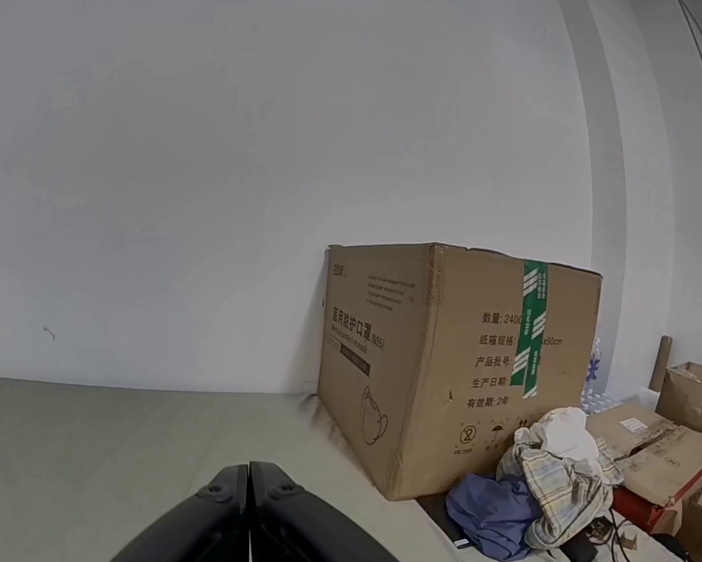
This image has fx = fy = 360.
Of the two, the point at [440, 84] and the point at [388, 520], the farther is the point at [440, 84].
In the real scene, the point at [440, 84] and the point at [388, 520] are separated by 1.44 metres, point to point.
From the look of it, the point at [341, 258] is 1.07 metres from the camera.
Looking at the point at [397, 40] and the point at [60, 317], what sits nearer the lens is the point at [60, 317].
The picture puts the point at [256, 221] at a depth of 1.10 metres.
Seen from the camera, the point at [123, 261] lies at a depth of 0.96 metres.
